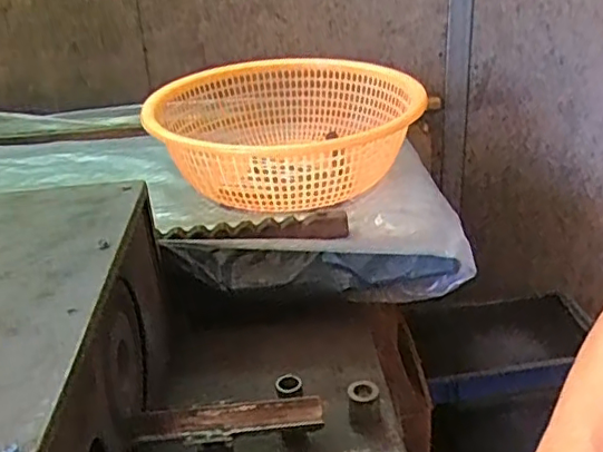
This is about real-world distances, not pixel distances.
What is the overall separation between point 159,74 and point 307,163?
2.235 ft

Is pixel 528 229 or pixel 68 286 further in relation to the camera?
pixel 528 229

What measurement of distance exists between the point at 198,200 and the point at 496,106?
0.724 meters

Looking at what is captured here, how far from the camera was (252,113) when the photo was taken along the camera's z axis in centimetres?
114.7

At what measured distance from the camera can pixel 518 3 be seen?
4.080 feet

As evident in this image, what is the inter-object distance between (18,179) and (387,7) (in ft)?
2.416

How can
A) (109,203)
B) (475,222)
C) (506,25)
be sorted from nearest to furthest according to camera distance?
(109,203) → (506,25) → (475,222)

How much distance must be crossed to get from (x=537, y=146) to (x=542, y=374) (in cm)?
47.7

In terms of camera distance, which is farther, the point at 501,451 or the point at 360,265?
the point at 501,451

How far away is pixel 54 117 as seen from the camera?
1.231 meters

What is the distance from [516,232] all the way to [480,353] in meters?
0.290

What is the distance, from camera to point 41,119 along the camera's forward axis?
4.012ft

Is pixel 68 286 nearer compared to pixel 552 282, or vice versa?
pixel 68 286

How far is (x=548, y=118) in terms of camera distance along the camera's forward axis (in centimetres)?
135.0

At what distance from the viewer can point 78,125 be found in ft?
3.986

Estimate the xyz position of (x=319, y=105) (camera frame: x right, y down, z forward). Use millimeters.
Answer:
(31, -211, 1127)

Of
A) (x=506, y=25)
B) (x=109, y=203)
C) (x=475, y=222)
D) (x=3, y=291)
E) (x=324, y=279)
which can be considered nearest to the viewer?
(x=3, y=291)

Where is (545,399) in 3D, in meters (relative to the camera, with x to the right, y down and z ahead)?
(0.506, 0.359, 1.340)

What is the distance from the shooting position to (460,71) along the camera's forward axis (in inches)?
50.81

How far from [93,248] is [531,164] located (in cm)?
105.3

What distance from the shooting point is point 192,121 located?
1.077 metres

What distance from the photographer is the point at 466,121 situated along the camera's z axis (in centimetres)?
133.6

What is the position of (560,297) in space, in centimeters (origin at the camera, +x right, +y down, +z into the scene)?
(59.2, 16.5, 148.3)
